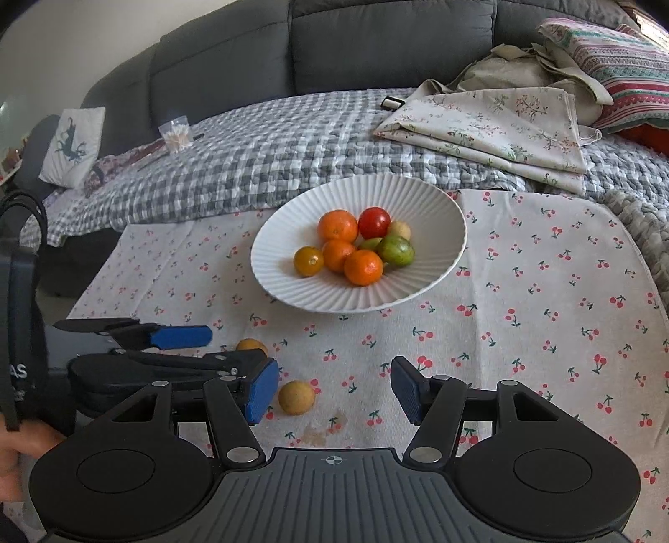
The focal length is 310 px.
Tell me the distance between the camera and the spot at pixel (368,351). About 25.2 cm.
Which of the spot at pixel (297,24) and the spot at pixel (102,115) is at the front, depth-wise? The spot at pixel (297,24).
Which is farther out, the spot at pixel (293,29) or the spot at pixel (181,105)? The spot at pixel (181,105).
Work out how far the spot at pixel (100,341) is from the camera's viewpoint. About 16.0 cm.
